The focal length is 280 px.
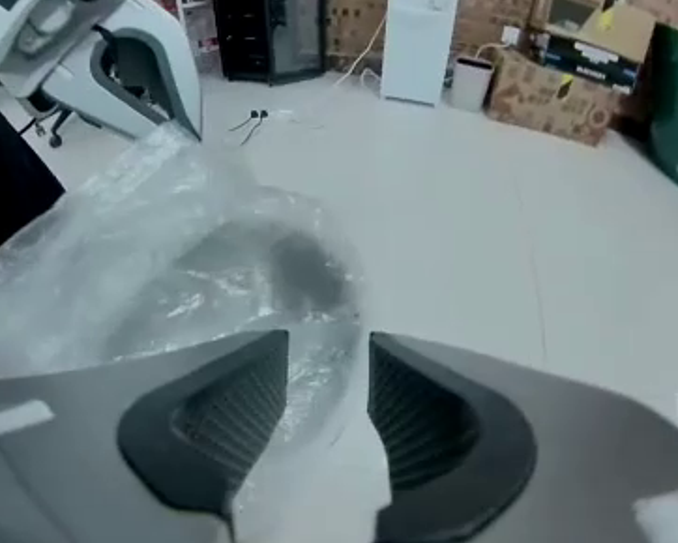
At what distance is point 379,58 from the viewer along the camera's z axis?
1387 millimetres

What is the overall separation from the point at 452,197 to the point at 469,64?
96.4 centimetres

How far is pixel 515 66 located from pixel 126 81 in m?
1.419

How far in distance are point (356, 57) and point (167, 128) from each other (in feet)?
5.925

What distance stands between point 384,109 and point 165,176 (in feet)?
4.151

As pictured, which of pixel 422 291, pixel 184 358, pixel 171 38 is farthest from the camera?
pixel 422 291

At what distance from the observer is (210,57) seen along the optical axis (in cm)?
148.3

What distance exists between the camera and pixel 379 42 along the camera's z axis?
131.3cm

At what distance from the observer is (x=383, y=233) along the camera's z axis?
0.700 meters

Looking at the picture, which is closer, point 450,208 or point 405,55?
point 450,208

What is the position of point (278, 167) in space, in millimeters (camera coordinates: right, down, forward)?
(-201, -333, 861)

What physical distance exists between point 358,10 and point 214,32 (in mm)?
1018

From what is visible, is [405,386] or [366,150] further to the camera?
[366,150]

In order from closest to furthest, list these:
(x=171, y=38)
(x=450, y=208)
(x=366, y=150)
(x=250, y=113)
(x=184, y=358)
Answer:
(x=184, y=358) < (x=171, y=38) < (x=450, y=208) < (x=366, y=150) < (x=250, y=113)

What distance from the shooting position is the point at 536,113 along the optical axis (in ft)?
3.361

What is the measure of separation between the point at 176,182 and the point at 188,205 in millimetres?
16

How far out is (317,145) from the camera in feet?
3.120

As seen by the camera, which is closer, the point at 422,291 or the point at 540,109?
the point at 422,291

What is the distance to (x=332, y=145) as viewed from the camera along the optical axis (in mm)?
946

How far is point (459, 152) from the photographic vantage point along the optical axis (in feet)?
3.081

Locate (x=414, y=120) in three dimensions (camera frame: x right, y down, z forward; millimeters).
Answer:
(342, -646, 1091)

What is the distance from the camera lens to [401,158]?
90.6 centimetres

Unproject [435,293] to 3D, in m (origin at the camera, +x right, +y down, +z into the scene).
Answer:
(0.205, 0.051, 0.601)
